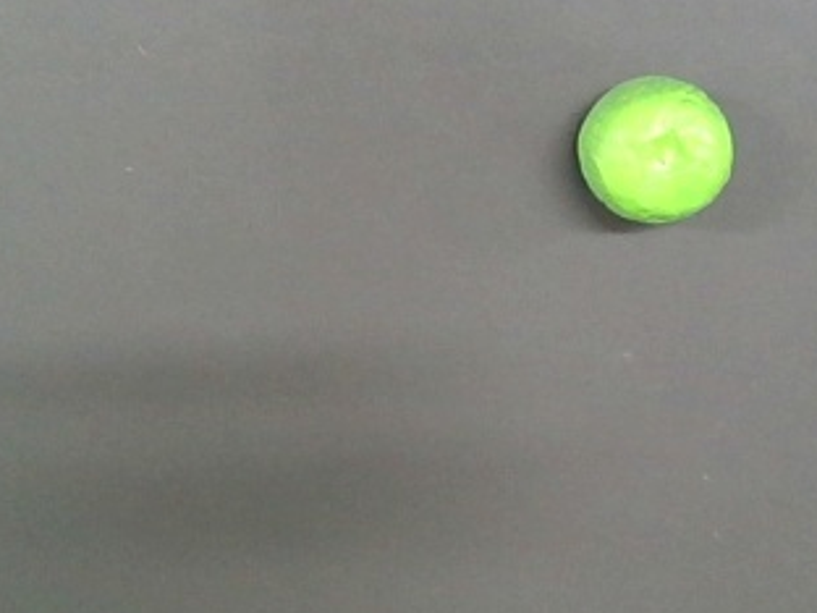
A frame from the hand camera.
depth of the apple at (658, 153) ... 475 mm
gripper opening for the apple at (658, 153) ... 76 mm
